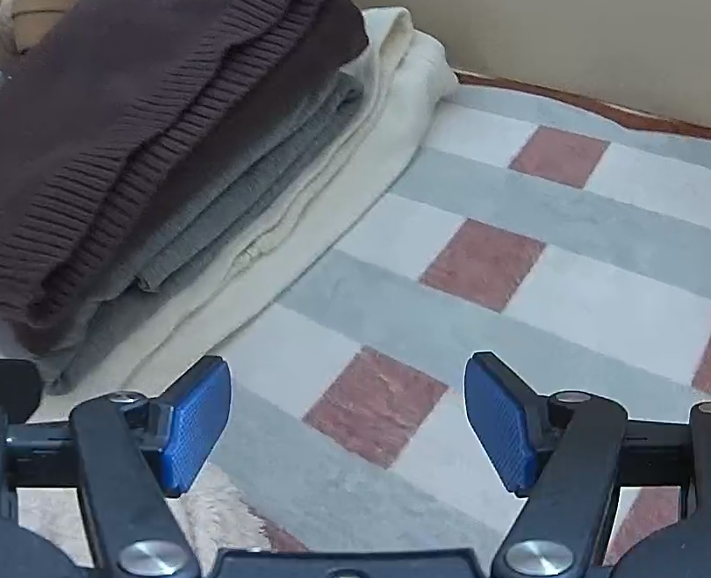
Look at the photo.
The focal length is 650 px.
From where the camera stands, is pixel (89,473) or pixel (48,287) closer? Pixel (89,473).
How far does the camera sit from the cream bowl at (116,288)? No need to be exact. I can't answer that: there isn't a cream bowl in the photo.
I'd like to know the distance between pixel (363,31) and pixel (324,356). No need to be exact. Approximately 0.26 m.
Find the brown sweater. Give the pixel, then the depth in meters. (145,113), 0.42 m
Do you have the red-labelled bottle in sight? No.
